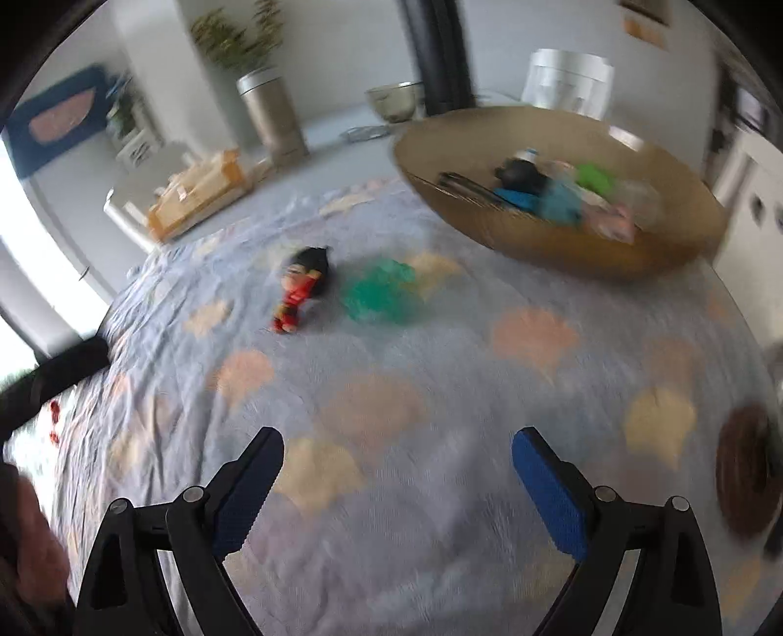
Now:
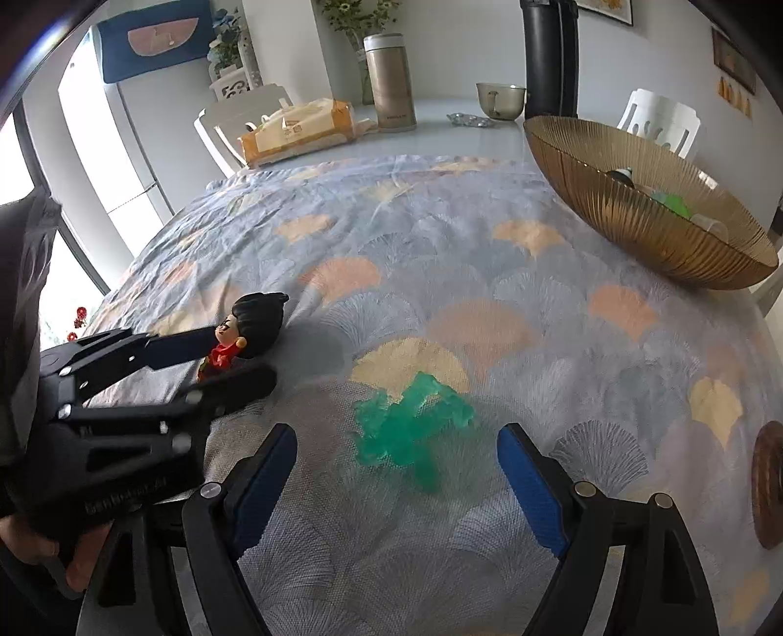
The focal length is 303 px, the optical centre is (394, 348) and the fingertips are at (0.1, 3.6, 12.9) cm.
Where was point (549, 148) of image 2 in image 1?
[413, 178]
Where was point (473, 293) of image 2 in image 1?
[360, 368]
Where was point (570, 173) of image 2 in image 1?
[438, 200]
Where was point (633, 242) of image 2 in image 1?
[534, 257]
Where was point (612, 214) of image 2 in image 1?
[494, 237]
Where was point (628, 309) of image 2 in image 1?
[539, 338]
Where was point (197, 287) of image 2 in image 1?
[134, 402]
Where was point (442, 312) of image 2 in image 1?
[330, 401]
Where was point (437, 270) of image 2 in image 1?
[324, 348]
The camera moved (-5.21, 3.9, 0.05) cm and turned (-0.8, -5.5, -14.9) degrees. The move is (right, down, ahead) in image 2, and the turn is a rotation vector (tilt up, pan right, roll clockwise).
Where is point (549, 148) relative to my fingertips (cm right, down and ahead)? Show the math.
Same point in image 1: (413, 178)
Lens distortion: too large to triangulate
Depth ≈ 14.5 cm
Right of the camera ≈ 10.1 cm
Down from the camera ≈ -12.9 cm
From the fingertips = (right, down, depth) - fingertips = (10.1, -12.9, 14.5) - (0.1, 3.6, 12.9) = (10.0, -16.5, 1.6) cm
Would closing now pinch that exact spot? no
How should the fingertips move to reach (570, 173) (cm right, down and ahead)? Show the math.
Same point in image 1: (438, 200)
Lens distortion: too large to triangulate
Depth ≈ 14.2 cm
Right of the camera ≈ 11.0 cm
Down from the camera ≈ -10.9 cm
From the fingertips = (right, down, depth) - fingertips = (11.0, -10.9, 14.2) - (0.1, 3.6, 12.9) = (10.9, -14.5, 1.3) cm
Would closing now pinch that exact spot? no
